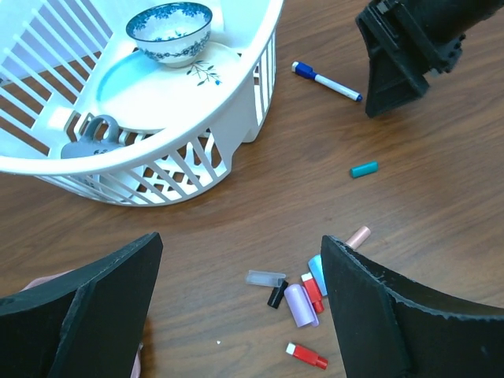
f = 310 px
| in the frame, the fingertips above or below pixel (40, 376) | Above. |
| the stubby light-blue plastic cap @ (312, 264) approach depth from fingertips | 3.1 inches. |
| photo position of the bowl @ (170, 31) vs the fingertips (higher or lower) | Higher. |
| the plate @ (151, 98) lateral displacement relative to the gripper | Left: 5.3 inches. |
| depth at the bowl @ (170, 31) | 18.0 inches. |
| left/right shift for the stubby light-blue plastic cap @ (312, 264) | Right: 2.6 inches. |
